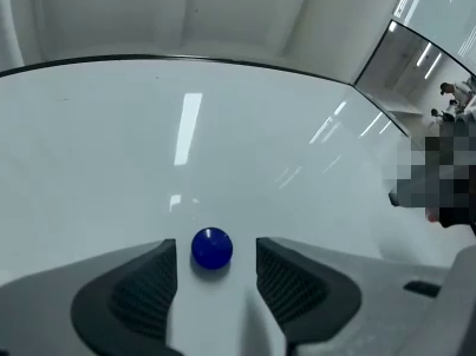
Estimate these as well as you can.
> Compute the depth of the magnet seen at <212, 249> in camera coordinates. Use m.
0.113 meters.
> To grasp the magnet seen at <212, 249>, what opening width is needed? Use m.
0.027 meters.
